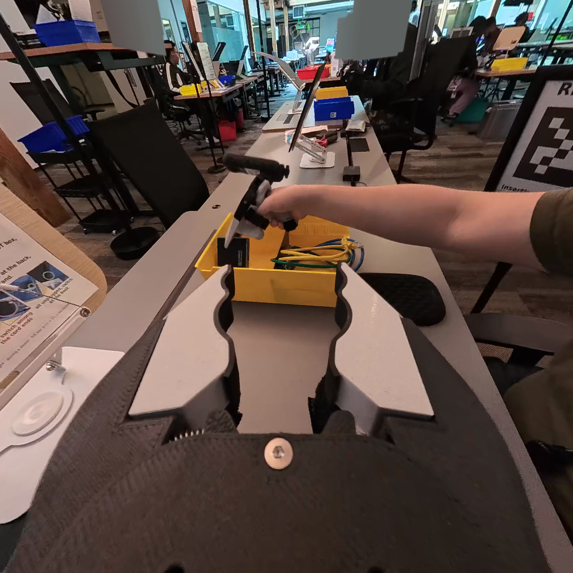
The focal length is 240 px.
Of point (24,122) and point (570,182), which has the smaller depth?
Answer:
Point (570,182).
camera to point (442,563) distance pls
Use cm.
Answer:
3.7 centimetres.
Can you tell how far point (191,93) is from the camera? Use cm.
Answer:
352.6 centimetres.
